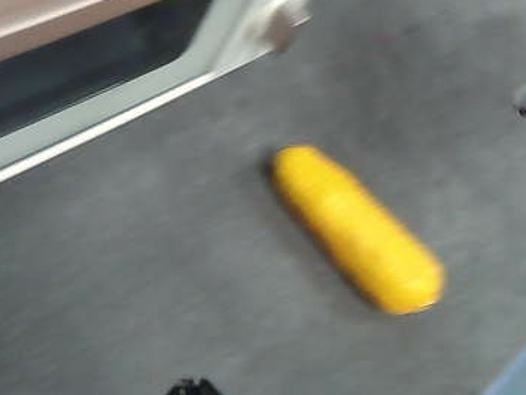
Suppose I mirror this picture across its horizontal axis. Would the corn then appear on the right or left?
Right.
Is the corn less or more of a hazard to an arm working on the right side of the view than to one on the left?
More.
